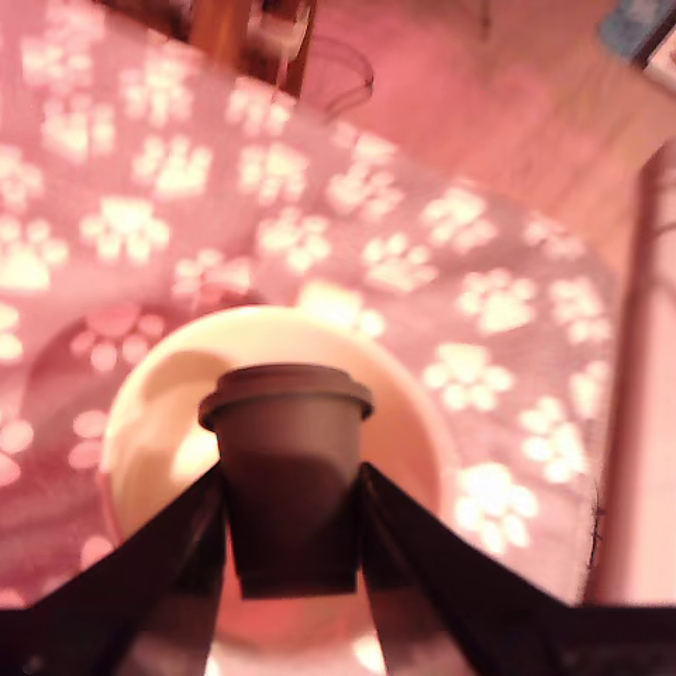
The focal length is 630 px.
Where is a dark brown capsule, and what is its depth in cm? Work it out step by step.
Location: (288, 479)
Opposite edges: (283, 364), (296, 597)
Apparent span = sqrt((296 - 283)^2 + (597 - 364)^2) = 233 px
True span ≈ 4.0 cm
Depth = focal length * true span / apparent span = 630 * 4.0 / 233 = 10.8 cm
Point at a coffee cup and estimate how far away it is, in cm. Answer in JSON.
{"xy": [147, 423], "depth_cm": 15.5}
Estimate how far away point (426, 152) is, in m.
1.285
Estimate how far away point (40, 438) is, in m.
0.211
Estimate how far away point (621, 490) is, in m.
0.246
